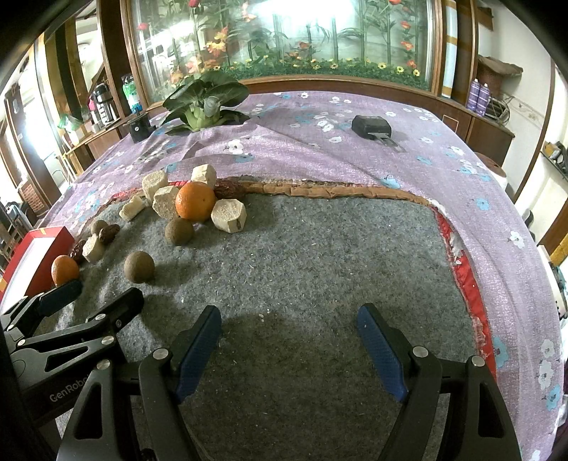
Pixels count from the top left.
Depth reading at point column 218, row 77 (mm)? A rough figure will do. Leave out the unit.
263
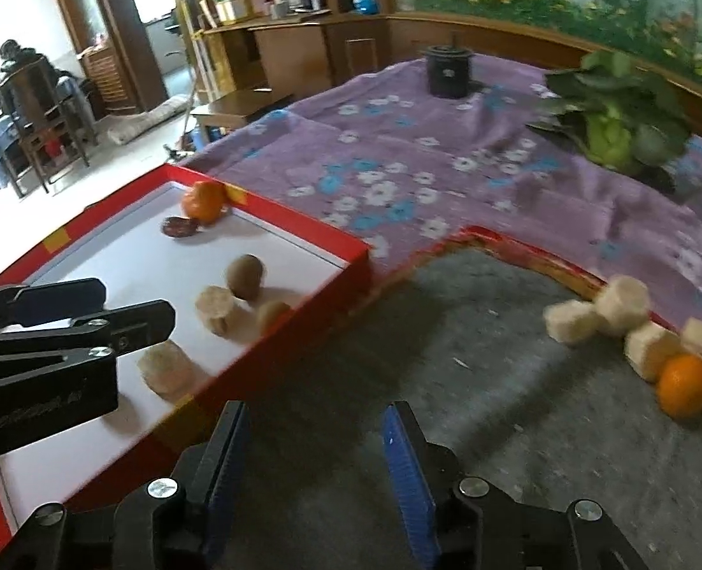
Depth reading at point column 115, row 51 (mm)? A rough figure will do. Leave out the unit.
2690
